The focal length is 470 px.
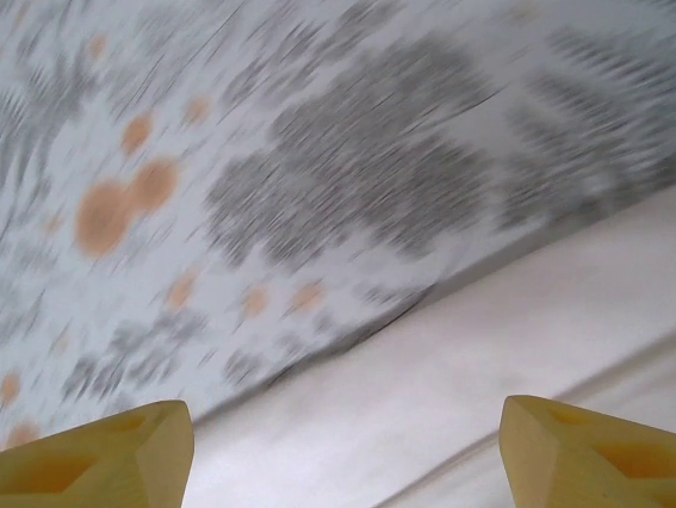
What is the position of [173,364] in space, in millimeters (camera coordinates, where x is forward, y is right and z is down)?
(243, -86, 57)

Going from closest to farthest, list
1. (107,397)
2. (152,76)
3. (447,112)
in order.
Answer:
(447,112), (107,397), (152,76)

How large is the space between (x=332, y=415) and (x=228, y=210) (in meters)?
0.116

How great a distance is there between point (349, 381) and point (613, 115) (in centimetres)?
15.4

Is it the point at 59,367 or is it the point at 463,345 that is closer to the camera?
the point at 463,345

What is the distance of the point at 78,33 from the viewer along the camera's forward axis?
0.317 metres

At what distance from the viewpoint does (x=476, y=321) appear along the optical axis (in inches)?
7.47

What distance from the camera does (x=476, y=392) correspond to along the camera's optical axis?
0.186 metres

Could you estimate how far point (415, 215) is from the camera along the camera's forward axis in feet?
0.677

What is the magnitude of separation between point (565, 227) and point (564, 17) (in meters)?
0.092

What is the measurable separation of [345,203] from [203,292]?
89mm

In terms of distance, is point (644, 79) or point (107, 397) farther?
point (107, 397)

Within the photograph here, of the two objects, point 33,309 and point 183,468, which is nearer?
point 183,468

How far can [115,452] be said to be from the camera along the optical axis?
0.071 m

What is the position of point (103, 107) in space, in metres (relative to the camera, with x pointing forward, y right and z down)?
(0.295, -0.151, -0.094)

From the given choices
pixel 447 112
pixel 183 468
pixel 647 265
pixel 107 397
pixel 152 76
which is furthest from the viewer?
pixel 152 76

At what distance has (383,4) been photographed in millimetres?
229

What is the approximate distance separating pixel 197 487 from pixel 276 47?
0.753 feet

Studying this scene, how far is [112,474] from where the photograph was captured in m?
0.066

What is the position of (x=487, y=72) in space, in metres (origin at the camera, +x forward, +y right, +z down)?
(0.204, 0.066, -0.081)

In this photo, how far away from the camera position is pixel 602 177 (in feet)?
0.590

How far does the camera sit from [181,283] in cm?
24.9

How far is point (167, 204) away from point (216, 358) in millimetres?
92
